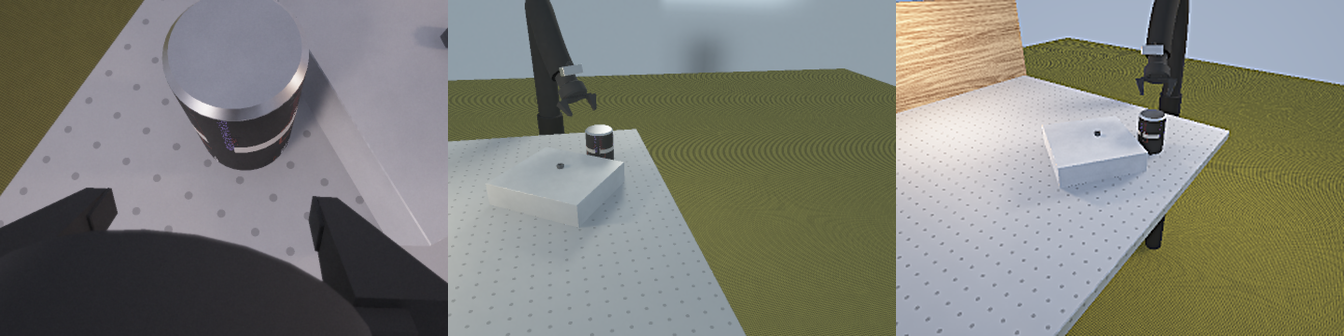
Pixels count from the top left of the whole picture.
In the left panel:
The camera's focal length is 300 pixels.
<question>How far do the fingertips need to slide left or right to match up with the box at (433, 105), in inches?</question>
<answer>Right: 5.1 in.</answer>
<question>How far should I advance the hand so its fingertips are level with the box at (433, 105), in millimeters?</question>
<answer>106 mm.</answer>
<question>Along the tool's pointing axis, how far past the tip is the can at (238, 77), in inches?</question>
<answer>2.4 in.</answer>
